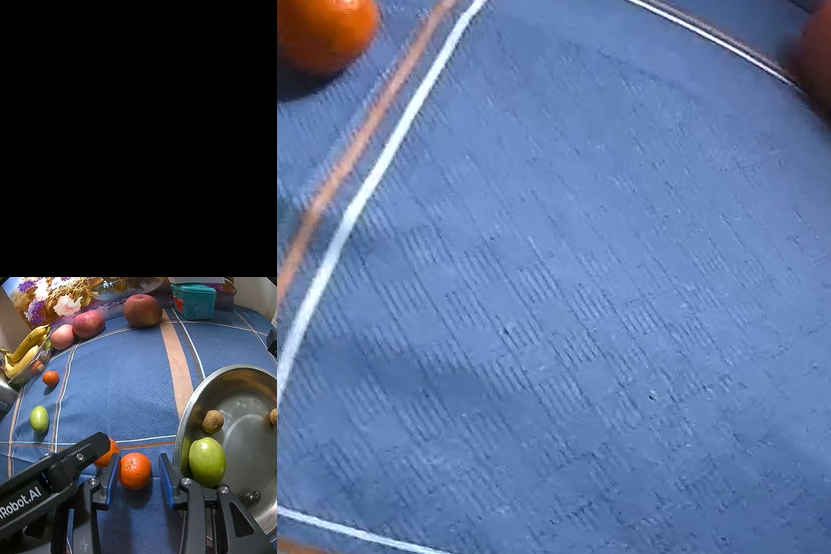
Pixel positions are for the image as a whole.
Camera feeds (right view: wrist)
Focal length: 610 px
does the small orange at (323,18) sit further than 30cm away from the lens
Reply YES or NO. NO.
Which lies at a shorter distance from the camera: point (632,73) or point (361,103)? Point (361,103).
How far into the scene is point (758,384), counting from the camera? 17.4cm.
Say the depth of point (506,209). 17.5cm.
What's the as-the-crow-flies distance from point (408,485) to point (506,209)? 8.2cm.
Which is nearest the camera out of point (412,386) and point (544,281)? Point (412,386).
